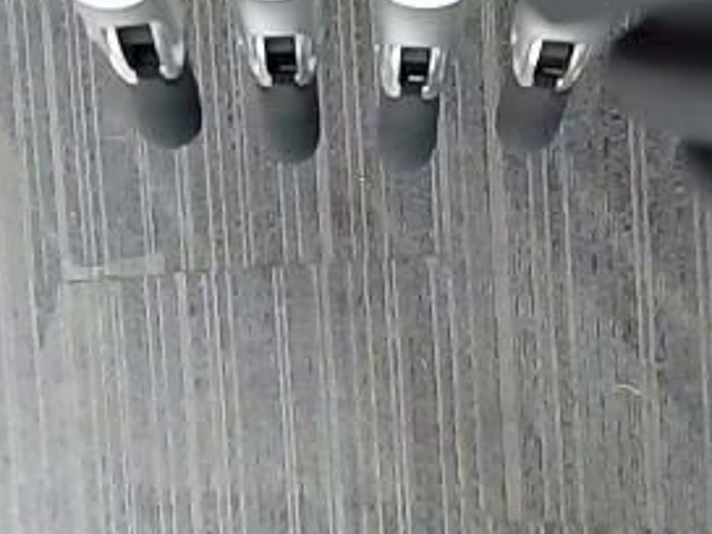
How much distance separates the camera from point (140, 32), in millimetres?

151 mm.

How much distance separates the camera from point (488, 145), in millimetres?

704 mm.

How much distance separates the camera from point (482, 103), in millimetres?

705 mm.

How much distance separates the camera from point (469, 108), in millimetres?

711 mm.

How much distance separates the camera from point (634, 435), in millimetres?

655 mm.

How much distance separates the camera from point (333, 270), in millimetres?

777 mm.

